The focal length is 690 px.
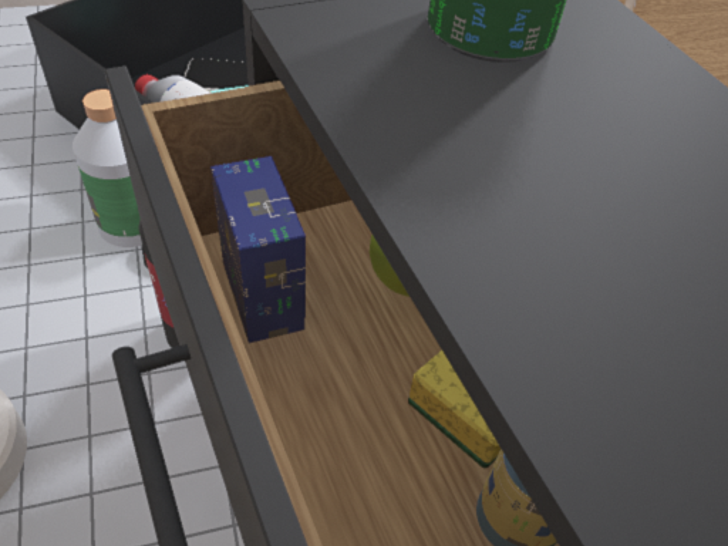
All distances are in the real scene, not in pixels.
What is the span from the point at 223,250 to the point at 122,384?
141mm

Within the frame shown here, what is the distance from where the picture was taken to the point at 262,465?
233 mm

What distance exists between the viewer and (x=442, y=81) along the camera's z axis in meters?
0.367

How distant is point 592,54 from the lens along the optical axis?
1.300ft

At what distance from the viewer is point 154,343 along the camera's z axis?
2.056 ft

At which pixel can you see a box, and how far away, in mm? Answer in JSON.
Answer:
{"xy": [260, 248], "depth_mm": 369}

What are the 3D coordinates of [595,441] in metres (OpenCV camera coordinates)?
(0.078, 0.057, 0.229)

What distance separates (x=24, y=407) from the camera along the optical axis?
574 millimetres

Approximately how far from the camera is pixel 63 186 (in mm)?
755

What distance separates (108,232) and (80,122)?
0.192 meters

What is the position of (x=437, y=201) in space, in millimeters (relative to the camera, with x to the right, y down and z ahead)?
(32, -31, 304)

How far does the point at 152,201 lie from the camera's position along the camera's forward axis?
31.5cm

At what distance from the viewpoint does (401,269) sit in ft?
0.939
